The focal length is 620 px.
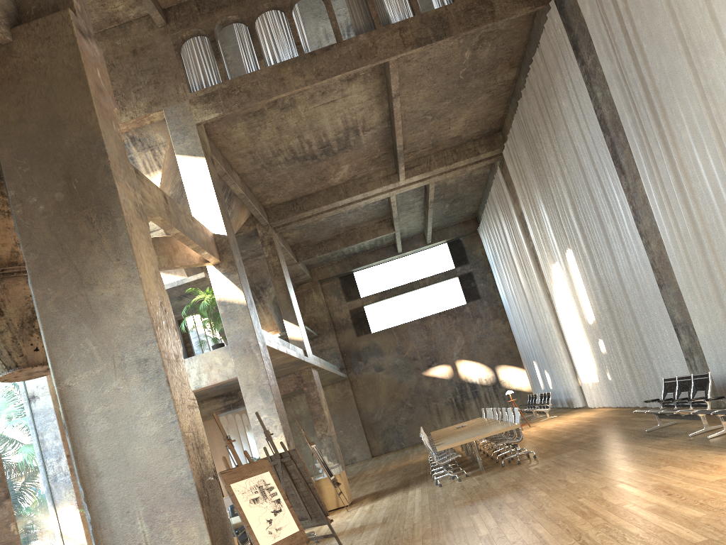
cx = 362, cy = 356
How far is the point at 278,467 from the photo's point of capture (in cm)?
785

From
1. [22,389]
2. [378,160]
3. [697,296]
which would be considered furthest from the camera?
[22,389]

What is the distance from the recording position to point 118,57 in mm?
13723

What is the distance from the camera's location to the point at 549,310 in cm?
2067

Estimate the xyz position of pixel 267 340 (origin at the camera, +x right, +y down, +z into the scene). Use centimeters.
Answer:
(-214, -35, 1396)

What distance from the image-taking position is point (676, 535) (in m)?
5.01

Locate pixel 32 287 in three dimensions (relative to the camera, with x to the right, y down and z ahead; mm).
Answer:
(-3259, -687, 6139)

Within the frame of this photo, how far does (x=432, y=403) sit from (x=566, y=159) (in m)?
16.1

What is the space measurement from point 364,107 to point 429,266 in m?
42.3

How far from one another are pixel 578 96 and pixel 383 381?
18157 mm

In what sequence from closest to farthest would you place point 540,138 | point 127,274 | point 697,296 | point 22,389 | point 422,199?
1. point 127,274
2. point 697,296
3. point 540,138
4. point 422,199
5. point 22,389

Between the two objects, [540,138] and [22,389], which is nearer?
[540,138]

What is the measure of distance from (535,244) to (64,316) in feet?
53.6

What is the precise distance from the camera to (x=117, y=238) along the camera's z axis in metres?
6.10

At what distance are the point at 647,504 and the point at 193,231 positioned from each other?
29.5 feet

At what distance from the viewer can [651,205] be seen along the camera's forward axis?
36.4 feet

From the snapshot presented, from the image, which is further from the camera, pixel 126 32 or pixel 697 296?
pixel 126 32

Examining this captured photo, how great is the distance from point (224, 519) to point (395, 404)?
23.2m

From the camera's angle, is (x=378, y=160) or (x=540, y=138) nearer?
(x=540, y=138)

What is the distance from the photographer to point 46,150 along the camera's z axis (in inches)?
246

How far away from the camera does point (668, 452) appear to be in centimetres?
858

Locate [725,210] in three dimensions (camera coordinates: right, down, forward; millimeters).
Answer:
(5203, -2099, 8940)

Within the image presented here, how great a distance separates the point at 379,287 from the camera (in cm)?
5874
